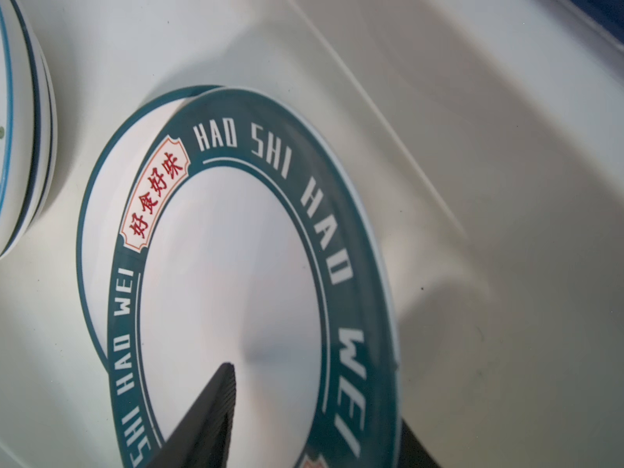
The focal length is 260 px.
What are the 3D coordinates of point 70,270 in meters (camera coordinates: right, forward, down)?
(-0.190, 0.192, 0.026)

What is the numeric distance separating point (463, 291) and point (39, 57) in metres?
0.27

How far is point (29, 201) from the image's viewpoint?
6.16 inches

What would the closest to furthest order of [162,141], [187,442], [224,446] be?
[187,442] < [224,446] < [162,141]

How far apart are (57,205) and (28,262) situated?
6.0 cm

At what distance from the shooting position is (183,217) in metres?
0.14

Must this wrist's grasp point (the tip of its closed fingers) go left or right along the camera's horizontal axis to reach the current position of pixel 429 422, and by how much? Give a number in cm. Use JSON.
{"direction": "right", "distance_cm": 6.5}

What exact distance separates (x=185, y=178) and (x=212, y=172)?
0.02m

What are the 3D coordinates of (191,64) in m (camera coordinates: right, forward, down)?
(-0.073, 0.151, -0.096)

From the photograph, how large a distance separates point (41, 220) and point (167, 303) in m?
0.15

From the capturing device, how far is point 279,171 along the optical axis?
9.1 cm

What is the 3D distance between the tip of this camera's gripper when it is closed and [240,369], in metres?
0.04

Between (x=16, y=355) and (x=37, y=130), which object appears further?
(x=16, y=355)

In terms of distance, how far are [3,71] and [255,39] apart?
0.16 m

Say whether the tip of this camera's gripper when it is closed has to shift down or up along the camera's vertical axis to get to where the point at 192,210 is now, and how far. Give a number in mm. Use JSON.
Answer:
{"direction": "up", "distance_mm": 60}

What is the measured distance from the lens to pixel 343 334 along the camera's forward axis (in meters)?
0.07

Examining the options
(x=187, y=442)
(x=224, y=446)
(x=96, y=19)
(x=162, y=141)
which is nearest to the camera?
(x=187, y=442)

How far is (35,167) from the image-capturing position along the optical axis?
0.489 ft

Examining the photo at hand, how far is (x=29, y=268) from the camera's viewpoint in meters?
0.20

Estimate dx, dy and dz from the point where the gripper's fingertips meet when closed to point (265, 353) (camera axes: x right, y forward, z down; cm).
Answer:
(-1.3, 2.2, 0.2)

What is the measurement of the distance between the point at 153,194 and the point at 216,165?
0.05m

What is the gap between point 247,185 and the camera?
0.11 metres

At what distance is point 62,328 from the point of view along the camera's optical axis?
20.0cm

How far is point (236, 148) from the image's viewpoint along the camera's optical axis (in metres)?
0.11

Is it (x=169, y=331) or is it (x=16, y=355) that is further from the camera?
(x=16, y=355)

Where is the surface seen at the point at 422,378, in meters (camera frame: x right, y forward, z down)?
(0.052, 0.132, 0.064)

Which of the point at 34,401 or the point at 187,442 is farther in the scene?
the point at 34,401
